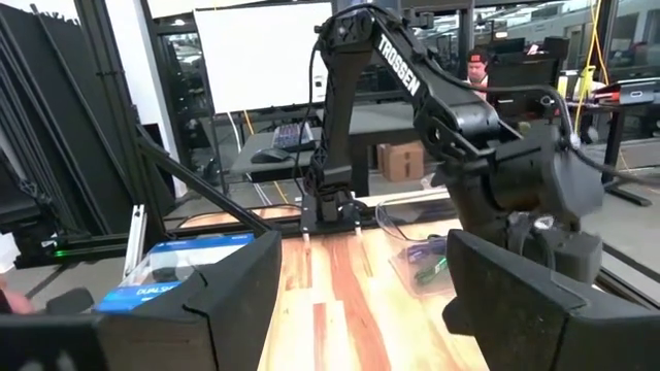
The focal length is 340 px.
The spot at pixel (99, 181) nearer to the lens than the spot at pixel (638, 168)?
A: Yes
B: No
A
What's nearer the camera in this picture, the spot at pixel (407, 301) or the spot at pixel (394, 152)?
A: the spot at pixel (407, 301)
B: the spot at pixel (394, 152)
A
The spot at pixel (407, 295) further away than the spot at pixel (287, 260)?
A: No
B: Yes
A
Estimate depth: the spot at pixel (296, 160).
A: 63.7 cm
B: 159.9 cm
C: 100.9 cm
C
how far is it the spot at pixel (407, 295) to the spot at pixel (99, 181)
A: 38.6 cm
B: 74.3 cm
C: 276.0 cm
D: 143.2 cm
C
